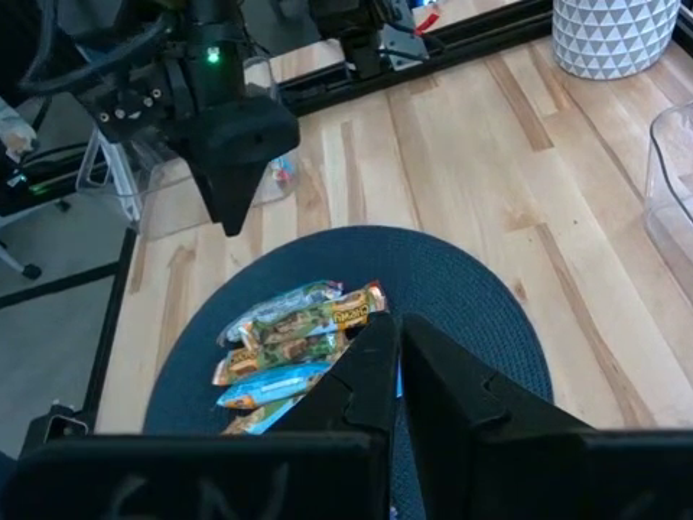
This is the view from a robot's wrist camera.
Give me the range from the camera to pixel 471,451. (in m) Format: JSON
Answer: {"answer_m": 0.061}
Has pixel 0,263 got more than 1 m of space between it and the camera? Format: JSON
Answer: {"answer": true}
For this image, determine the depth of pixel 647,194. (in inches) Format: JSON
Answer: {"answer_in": 17.5}
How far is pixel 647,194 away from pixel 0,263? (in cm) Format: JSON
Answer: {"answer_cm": 256.3}
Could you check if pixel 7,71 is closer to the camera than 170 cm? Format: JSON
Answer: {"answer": false}
